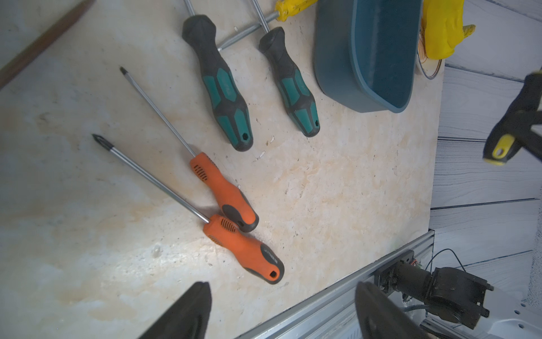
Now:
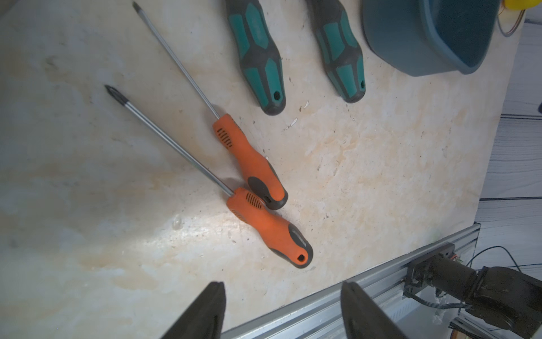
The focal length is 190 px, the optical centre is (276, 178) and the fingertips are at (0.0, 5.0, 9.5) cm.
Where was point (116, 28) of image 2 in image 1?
[104, 87]
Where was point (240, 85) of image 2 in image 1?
[213, 127]
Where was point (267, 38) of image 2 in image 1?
[235, 93]
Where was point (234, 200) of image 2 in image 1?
[210, 226]
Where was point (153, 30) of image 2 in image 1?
[136, 87]
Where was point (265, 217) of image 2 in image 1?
[239, 239]
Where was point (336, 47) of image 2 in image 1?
[292, 96]
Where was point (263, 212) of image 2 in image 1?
[237, 235]
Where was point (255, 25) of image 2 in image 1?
[224, 84]
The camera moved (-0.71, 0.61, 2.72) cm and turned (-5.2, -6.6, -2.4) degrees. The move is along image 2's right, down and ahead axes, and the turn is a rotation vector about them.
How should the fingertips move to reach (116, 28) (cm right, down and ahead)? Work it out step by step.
Match in image 1: (104, 87)
Lens distortion: small
Without the rotation = (104, 87) rotated by (5.2, 6.6, 2.4) degrees = (137, 68)
Shift in y = 68 - 28 = 40 px
Pixels from centre = 68 - 178 = -110 px
Depth = (focal length * move down - pixels from centre * move ahead) / shift = (190 * 0.61 - (-110) * 2.72) / 40 = (115.9 - (-299.2)) / 40 = 415.1 / 40 = 10.4 cm
Right of the camera ~ -8.8 cm
Down from the camera ~ -7.7 cm
Offset = (right, down, depth) - fingertips = (-8.8, -7.7, 10.4) - (0.0, 5.0, 9.5) = (-8.8, -12.7, 0.9) cm
Is that point where the fingertips would close? no
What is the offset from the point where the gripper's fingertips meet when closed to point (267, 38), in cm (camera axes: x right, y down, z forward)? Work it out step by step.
Match in image 1: (235, 93)
Lens distortion: small
Without the rotation = (235, 93) rotated by (5.2, 6.6, 2.4) degrees = (260, 72)
Shift in y = 72 - 38 = 34 px
Pixels from centre = 72 - 178 = -106 px
Depth = (focal length * move down - pixels from centre * move ahead) / shift = (190 * 0.61 - (-106) * 2.72) / 34 = (115.9 - (-288.32)) / 34 = 404.22 / 34 = 11.9 cm
Right of the camera ~ -0.6 cm
Down from the camera ~ -8.3 cm
Offset = (right, down, depth) - fingertips = (-0.6, -8.3, 11.9) - (0.0, 5.0, 9.5) = (-0.6, -13.3, 2.4) cm
Is that point where the fingertips would close? no
